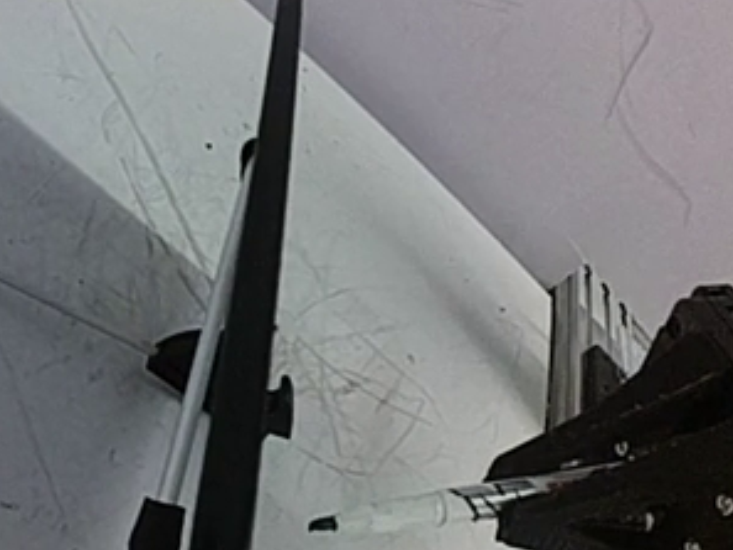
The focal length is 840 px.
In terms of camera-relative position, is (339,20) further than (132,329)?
Yes

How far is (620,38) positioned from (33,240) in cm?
49.4

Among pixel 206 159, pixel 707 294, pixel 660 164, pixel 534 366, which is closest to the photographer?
pixel 707 294

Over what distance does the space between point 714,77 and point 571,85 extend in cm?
12.2

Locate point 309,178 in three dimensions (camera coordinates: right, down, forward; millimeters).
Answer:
(-37, -64, 556)

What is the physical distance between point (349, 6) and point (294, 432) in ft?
1.310

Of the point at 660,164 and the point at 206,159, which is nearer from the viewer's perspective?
the point at 206,159

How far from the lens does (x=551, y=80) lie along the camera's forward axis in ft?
2.215

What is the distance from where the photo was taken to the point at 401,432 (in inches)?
18.51

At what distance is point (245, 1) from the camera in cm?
66.4

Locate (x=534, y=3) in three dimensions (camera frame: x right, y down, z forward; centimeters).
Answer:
(14.0, -21.4, 64.6)

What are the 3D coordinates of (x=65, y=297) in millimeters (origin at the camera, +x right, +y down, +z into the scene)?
(-130, 10, 349)

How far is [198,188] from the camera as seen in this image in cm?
46.2

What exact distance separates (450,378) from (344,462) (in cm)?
13.8

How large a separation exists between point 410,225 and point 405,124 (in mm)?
129

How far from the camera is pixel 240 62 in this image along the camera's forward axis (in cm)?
58.5

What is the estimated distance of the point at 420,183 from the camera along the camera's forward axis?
0.677 m

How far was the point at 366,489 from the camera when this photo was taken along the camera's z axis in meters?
0.423

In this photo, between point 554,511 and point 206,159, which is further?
point 206,159

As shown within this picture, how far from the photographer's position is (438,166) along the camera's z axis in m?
0.729

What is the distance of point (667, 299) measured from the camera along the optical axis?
0.756 meters

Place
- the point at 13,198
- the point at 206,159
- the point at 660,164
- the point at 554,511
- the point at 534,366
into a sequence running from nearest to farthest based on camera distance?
the point at 554,511 → the point at 13,198 → the point at 206,159 → the point at 534,366 → the point at 660,164

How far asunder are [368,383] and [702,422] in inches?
10.04
